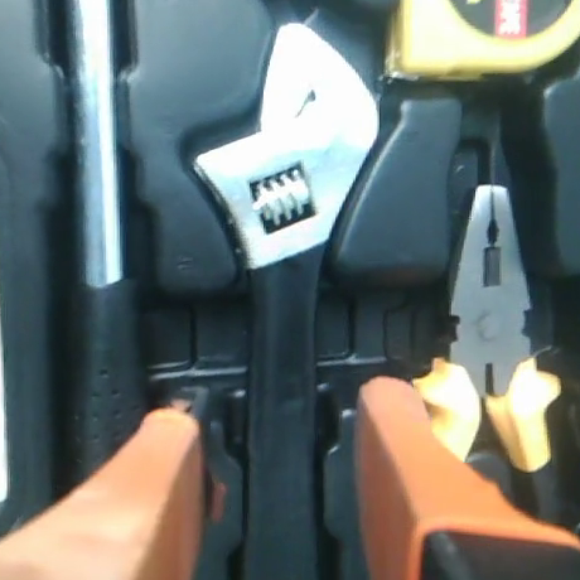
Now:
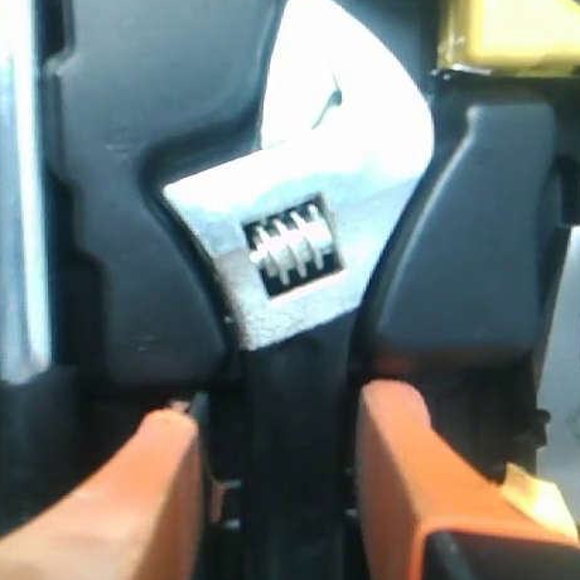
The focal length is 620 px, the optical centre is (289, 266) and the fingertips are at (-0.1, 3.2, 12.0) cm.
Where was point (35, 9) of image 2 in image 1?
[111, 38]
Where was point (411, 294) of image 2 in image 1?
[362, 232]
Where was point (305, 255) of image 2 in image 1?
[290, 204]
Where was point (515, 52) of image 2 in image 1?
[432, 64]
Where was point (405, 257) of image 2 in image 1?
[358, 207]
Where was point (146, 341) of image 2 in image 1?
[183, 261]
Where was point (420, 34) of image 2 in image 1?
[373, 51]
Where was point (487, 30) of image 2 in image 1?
[413, 48]
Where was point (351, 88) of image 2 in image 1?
[321, 90]
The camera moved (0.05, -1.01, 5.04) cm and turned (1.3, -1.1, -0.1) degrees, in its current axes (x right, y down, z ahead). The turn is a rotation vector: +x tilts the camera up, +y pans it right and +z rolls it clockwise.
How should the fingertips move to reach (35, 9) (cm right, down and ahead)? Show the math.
Same point in image 1: (111, 38)
Lens distortion: small
Without the rotation = (111, 38) rotated by (-1.3, 1.1, 0.1) degrees = (126, 55)
Parallax in x = 126 - 35 = 91 px
Pixels from centre = 126 - 289 = -163 px
Depth = (focal length * move right - pixels from centre * move ahead) / parallax = (620 * 0.05 - (-163) * 5.04) / 91 = (31 - (-821.52)) / 91 = 852.52 / 91 = 9.4 cm
Right of the camera = (x - centre x) * depth / focal length = (35 - 289) * 9.4 / 620 = -3.9 cm
Down from the camera = (y - centre y) * depth / focal length = (9 - 266) * 9.4 / 620 = -3.9 cm
Offset = (right, down, depth) - fingertips = (-3.9, -3.9, 9.4) - (-0.1, 3.2, 12.0) = (-3.8, -7.1, -2.6) cm
Between the fingers? no
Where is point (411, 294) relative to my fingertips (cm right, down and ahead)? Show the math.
Same point in image 1: (362, 232)
Lens distortion: small
Without the rotation = (362, 232) rotated by (-1.3, 1.1, 0.1) degrees = (374, 246)
Parallax in y = 246 - 294 = -48 px
Pixels from centre = 246 - 266 = -20 px
Depth = (focal length * move down - pixels from centre * move ahead) / parallax = (620 * (-1.01) - (-20) * 5.04) / (-48) = (-626.2 - (-100.8)) / (-48) = -525.4 / (-48) = 10.9 cm
Right of the camera = (x - centre x) * depth / focal length = (411 - 289) * 10.9 / 620 = 2.1 cm
Down from the camera = (y - centre y) * depth / focal length = (294 - 266) * 10.9 / 620 = 0.5 cm
Offset = (right, down, depth) - fingertips = (2.1, 0.5, 10.9) - (-0.1, 3.2, 12.0) = (2.2, -2.7, -1.1) cm
Between the fingers? no
